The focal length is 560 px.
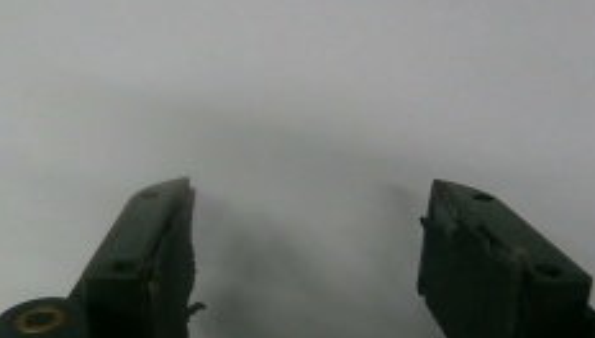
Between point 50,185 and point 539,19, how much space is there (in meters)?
0.143

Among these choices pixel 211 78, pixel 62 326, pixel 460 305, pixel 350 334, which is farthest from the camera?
pixel 211 78

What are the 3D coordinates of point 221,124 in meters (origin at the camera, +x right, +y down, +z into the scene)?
(-0.021, -0.012, 0.151)

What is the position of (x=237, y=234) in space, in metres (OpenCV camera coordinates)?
(-0.015, 0.017, 0.139)

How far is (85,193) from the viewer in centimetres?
14.4

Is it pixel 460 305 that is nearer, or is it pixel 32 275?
pixel 460 305

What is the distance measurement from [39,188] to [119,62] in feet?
0.139

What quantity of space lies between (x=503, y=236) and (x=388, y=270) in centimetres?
5.6

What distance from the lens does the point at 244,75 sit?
15.7 centimetres

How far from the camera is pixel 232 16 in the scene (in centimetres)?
16.4

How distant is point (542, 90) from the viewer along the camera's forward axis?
0.155m

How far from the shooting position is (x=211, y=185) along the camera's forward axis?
5.71 inches

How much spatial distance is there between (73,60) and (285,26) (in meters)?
0.062

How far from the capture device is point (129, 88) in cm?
15.5

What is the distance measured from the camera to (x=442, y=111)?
15.3 cm

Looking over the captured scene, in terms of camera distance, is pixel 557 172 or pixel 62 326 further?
pixel 557 172

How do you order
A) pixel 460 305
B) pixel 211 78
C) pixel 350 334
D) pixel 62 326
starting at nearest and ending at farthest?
pixel 62 326 → pixel 460 305 → pixel 350 334 → pixel 211 78

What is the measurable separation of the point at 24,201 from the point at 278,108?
0.239ft

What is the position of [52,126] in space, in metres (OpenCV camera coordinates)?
(-0.068, -0.012, 0.151)

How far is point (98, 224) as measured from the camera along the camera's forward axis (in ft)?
0.463

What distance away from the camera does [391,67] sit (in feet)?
0.518

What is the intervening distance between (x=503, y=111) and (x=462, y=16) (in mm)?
31

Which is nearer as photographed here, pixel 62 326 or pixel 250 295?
pixel 62 326
